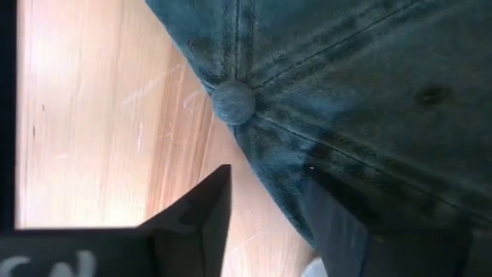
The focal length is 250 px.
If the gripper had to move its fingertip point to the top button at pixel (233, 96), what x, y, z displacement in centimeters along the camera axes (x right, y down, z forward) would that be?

-1.5, -3.5, -0.8

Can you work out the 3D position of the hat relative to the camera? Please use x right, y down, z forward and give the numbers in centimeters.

4.1, -2.2, 9.9

